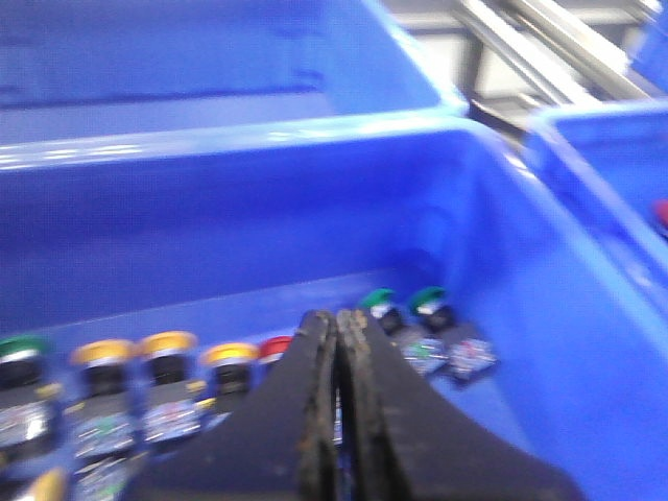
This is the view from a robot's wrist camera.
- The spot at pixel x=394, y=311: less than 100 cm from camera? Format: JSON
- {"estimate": true}
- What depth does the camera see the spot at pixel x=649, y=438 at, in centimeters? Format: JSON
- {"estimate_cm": 28.5}
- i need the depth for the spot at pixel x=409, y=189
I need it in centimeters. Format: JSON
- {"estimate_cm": 41.1}
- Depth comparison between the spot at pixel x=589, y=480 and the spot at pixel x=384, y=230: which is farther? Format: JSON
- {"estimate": "spot at pixel x=384, y=230"}
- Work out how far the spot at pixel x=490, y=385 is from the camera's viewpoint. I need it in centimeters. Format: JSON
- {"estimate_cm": 41.3}
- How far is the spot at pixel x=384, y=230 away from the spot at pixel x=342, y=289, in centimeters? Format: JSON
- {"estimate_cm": 6.6}
